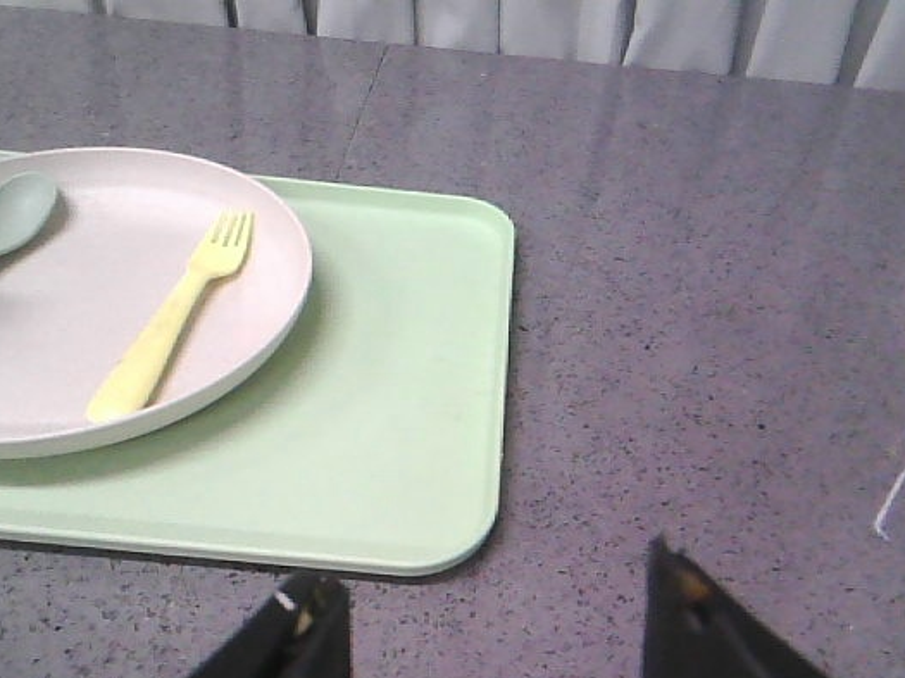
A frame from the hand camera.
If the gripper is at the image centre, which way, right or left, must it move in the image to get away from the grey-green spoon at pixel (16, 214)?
right
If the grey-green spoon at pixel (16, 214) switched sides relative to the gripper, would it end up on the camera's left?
no
